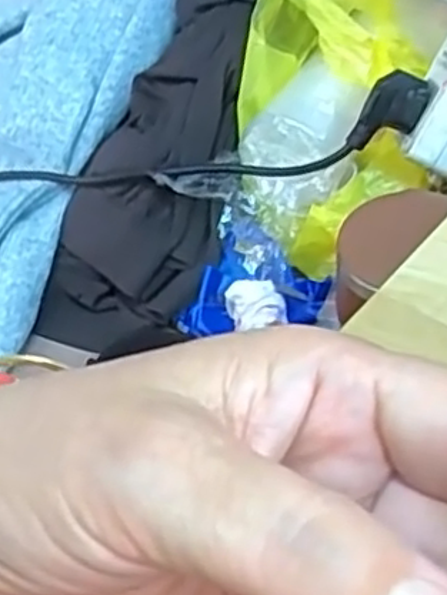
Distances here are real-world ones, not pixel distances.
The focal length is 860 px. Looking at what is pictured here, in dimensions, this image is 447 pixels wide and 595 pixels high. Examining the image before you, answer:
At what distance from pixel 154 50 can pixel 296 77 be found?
0.399ft

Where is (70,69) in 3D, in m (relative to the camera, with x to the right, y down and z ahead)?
(-0.112, -0.170, 0.662)

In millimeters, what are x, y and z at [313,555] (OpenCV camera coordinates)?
(13, 37, 119)

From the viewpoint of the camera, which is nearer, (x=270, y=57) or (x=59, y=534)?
(x=59, y=534)

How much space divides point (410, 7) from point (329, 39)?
0.13m

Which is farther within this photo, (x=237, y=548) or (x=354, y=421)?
(x=354, y=421)

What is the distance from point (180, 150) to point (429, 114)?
0.636 ft

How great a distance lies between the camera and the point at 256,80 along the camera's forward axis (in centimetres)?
62.2

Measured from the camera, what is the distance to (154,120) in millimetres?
650

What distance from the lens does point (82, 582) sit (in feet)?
0.48

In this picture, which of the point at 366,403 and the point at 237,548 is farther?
the point at 366,403

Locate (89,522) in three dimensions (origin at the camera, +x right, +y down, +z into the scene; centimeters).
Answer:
(-2.1, 3.6, 13.7)

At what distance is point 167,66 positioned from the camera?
656mm

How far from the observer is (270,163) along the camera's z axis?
593 millimetres

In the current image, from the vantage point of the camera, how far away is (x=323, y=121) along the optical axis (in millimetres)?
571

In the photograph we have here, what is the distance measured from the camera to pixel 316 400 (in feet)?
0.50

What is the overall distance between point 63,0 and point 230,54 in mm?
147

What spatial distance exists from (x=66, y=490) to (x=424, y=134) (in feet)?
1.45

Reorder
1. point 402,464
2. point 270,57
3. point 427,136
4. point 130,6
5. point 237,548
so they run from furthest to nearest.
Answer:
point 130,6 → point 270,57 → point 427,136 → point 402,464 → point 237,548

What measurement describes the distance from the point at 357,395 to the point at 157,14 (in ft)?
1.92

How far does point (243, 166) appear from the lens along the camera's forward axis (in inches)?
23.20

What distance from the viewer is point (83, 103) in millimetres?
657

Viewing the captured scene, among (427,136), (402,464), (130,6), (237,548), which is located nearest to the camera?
(237,548)
